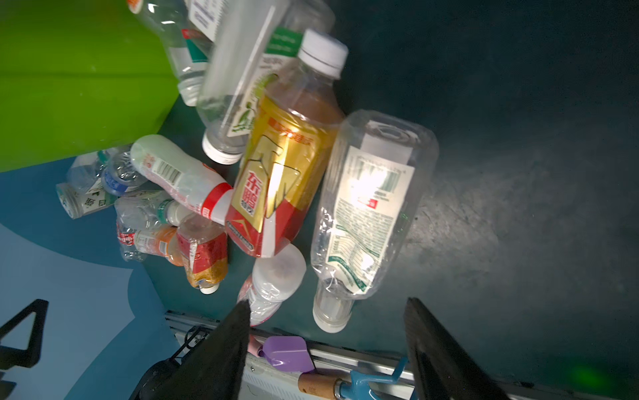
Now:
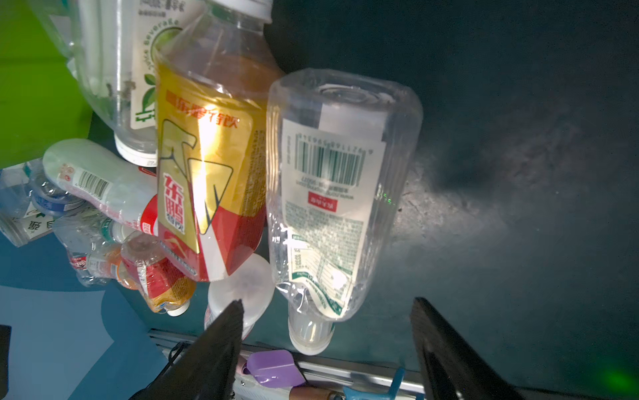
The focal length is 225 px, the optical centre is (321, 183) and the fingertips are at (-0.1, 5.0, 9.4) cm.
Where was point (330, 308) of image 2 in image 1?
[356, 286]
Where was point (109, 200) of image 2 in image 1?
[180, 186]
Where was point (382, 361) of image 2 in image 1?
[387, 350]
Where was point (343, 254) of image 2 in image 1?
[375, 241]
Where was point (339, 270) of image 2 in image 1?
[368, 254]
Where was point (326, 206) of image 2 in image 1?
[369, 204]
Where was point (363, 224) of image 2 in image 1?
[392, 219]
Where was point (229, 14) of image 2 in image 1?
[313, 72]
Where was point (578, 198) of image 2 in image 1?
[548, 221]
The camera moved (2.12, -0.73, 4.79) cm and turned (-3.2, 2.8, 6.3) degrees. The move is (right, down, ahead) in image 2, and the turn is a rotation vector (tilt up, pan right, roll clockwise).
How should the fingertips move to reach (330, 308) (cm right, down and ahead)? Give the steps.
Match in image 1: (356, 286)
Lens distortion: small
With the camera's turn undone = (356, 286) rotated by (3.2, -2.8, -6.3) degrees = (354, 267)
Disparity in y = 267 - 308 = -41 px
Pixels from centre = 267 - 183 = 84 px
Depth = (focal length × move down - pixels from centre × move ahead) / disparity = (225 × (-0.73) - 84 × 4.79) / (-41) = (-164.25 - 402.36) / (-41) = -566.61 / (-41) = 13.8 cm
Right of the camera ≈ 0.5 cm
Down from the camera ≈ 7.2 cm
Offset = (right, down, depth) - fingertips = (0.5, 7.2, 13.8) - (-0.1, 5.0, 9.4) = (0.6, 2.2, 4.4) cm
Would the fingertips close on that exact spot? no
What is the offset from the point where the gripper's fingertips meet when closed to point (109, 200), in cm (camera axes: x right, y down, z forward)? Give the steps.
Match in image 1: (180, 186)
Lens distortion: small
With the camera's turn undone = (180, 186) rotated by (3.2, -2.8, -6.3) degrees = (165, 190)
Disparity in x = 165 - 109 = 56 px
Pixels from centre = 165 - 321 = -156 px
Depth = (focal length × move right - pixels from centre × move ahead) / disparity = (225 × 2.12 - (-156) × 4.79) / 56 = (477 - (-747.24)) / 56 = 1224.24 / 56 = 21.9 cm
Right of the camera = (x - centre x) × depth / focal length = (109 - 321) × 21.9 / 225 = -20.6 cm
Down from the camera = (y - centre y) × depth / focal length = (200 - 183) × 21.9 / 225 = 1.7 cm
Offset = (right, down, depth) - fingertips = (-20.6, 1.7, 21.9) - (-0.1, 5.0, 9.4) = (-20.5, -3.3, 12.5) cm
Would the fingertips close on that exact spot? no
